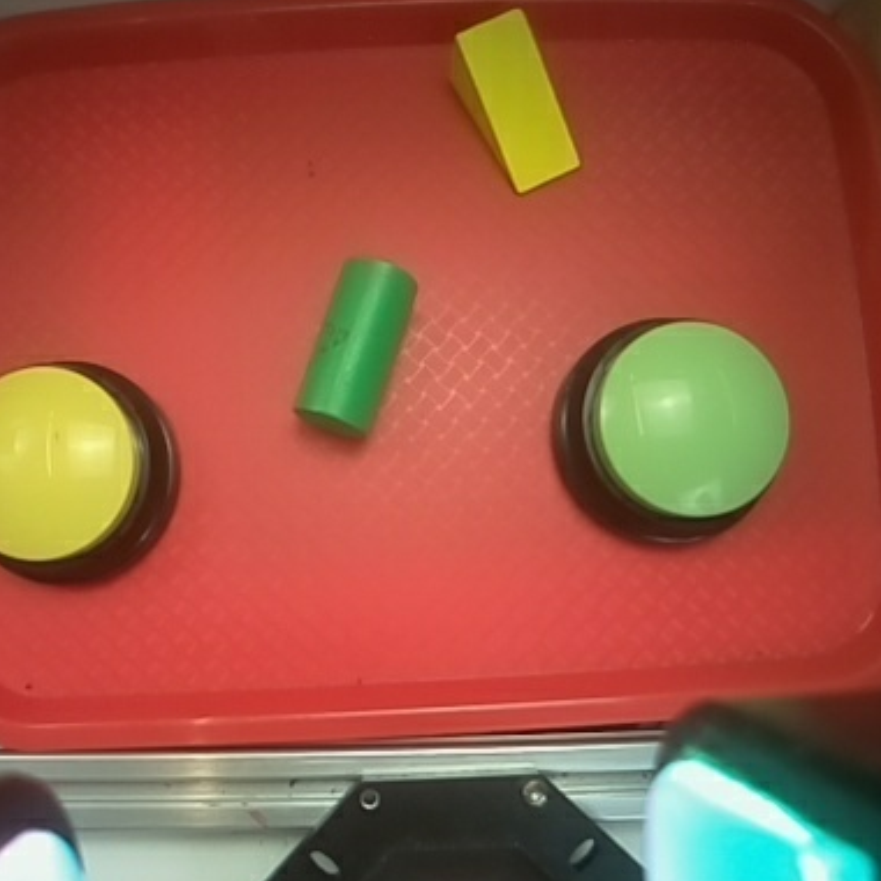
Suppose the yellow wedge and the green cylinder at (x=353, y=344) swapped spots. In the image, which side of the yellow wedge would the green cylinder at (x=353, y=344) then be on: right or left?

Right.

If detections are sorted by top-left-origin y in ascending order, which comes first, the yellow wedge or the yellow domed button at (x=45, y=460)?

The yellow wedge.

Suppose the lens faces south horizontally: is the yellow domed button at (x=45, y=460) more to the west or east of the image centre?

East.

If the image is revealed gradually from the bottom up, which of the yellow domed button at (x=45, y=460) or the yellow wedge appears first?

The yellow domed button.

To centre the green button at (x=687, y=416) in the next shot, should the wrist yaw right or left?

Right.

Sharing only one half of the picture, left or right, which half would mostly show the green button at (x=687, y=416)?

Right.

